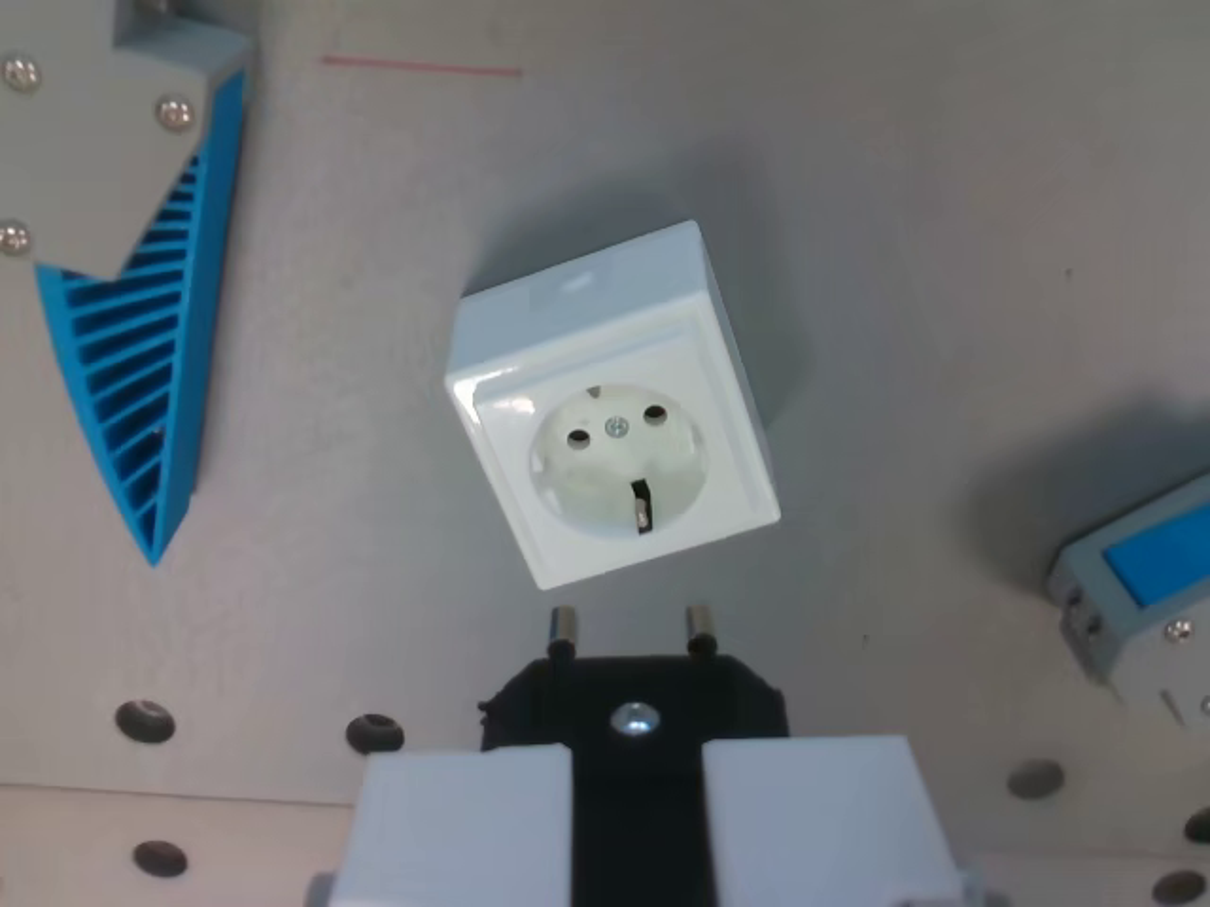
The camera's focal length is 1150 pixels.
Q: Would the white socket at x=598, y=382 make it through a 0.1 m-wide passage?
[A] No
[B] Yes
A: B
